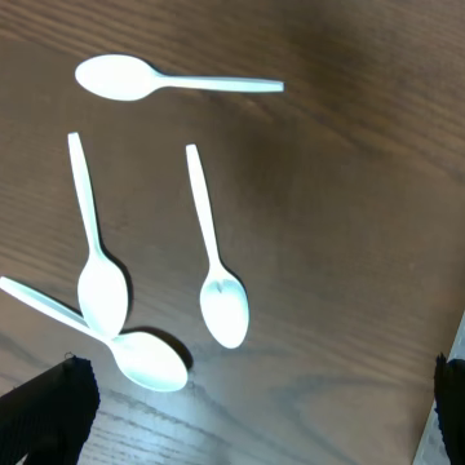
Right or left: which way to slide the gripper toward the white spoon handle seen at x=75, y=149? left
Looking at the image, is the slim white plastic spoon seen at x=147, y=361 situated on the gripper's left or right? left
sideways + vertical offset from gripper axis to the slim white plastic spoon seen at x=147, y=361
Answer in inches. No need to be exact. 4 inches to the left, 6 inches down
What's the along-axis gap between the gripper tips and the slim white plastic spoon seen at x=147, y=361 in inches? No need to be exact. 7 inches
